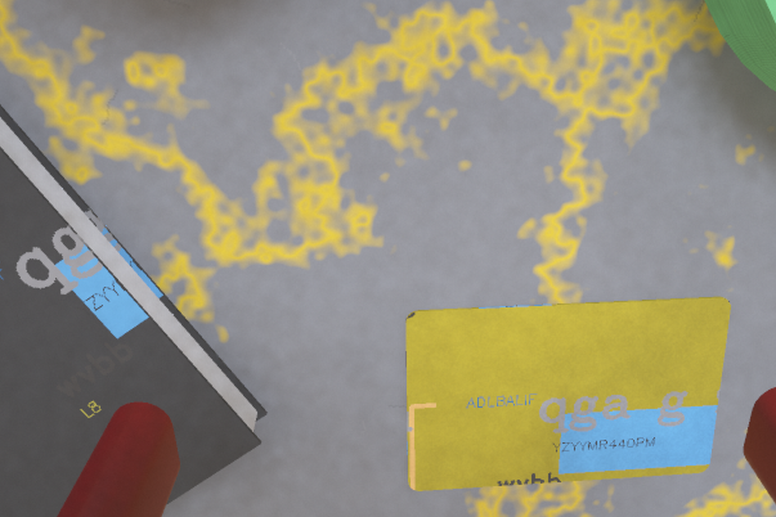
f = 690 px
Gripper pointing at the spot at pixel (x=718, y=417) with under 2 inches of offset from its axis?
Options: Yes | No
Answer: No
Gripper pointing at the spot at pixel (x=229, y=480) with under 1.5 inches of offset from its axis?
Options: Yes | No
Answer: No
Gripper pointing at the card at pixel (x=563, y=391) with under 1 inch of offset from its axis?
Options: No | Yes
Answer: No
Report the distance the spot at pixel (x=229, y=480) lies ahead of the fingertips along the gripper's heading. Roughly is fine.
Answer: 2 inches.
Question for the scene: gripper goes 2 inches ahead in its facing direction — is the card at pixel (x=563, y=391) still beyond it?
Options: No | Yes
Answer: Yes
